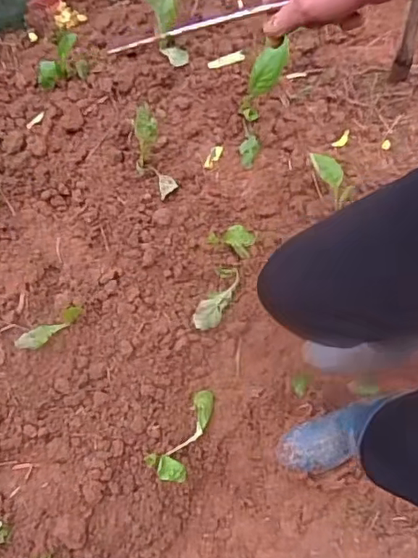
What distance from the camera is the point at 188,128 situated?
1288 millimetres

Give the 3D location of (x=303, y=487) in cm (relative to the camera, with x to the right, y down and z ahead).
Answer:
(17.3, 39.0, 102.1)

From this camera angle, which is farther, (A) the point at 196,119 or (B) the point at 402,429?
(A) the point at 196,119

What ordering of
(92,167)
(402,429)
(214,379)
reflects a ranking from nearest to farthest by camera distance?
1. (402,429)
2. (214,379)
3. (92,167)

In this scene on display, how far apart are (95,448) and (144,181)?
22.63 inches

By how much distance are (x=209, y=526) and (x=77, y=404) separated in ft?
1.11

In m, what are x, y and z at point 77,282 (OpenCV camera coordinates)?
(-0.271, 0.009, 1.113)

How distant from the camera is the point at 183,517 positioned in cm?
99.2

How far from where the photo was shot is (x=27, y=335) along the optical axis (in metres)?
1.05

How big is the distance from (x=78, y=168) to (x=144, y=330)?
1.348 feet

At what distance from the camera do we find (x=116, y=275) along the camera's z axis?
1.11 metres

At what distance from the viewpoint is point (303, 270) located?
559 millimetres

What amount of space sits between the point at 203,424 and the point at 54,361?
0.31 m

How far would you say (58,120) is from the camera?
127.9 cm

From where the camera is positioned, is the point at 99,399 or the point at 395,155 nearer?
the point at 99,399

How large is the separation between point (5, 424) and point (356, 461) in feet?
2.16

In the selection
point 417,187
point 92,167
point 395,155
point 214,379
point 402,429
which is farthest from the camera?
point 395,155

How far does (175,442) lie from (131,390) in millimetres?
131

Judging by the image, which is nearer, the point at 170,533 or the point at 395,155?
the point at 170,533

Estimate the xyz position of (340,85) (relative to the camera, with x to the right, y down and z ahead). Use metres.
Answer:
(0.319, -0.477, 1.439)

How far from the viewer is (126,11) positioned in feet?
5.09

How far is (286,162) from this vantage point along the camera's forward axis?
1.27 metres

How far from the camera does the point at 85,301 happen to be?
1.09 meters
